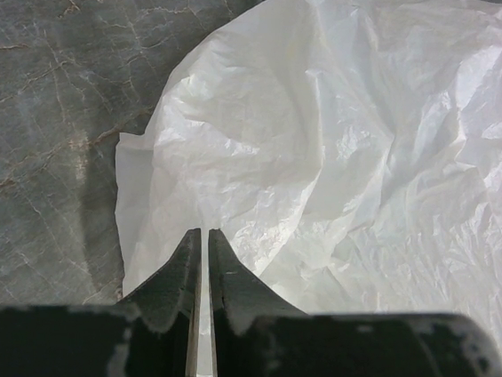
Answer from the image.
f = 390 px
- Determine if the end effector, advanced 4 cm along its pointing direction, would still be short of the plastic bag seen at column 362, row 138.
a) No
b) Yes
- b
- which way to nudge the arm for the plastic bag, left or right
a) left
b) right
- b
